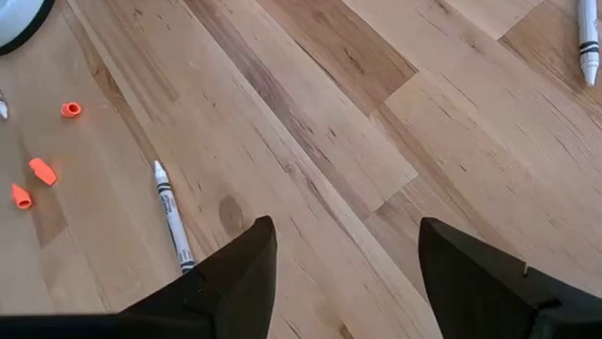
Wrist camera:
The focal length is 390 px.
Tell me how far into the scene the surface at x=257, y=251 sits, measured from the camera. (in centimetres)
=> I'd estimate 8.0 centimetres.
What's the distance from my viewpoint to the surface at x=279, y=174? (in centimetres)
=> 25.5 centimetres from the camera.
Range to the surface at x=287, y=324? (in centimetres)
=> Depth: 22.8 centimetres.
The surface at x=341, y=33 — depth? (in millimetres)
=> The camera is 265 millimetres from the surface at x=341, y=33.
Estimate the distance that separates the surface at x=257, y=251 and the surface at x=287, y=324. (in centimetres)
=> They're about 16.6 centimetres apart.
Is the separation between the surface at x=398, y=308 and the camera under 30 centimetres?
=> Yep.
